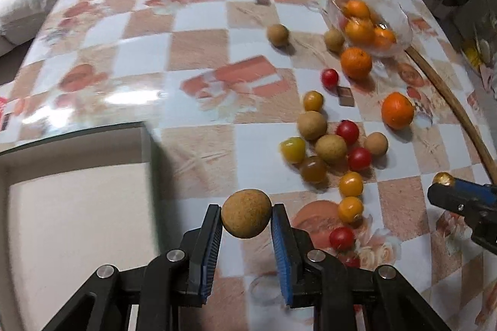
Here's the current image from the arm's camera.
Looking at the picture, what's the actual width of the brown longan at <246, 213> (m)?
about 0.025 m
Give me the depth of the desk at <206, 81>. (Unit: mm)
about 220 mm
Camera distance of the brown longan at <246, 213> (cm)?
about 11.0 cm
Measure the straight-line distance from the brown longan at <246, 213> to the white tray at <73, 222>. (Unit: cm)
about 16.3 cm
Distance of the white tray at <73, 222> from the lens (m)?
about 0.159 m
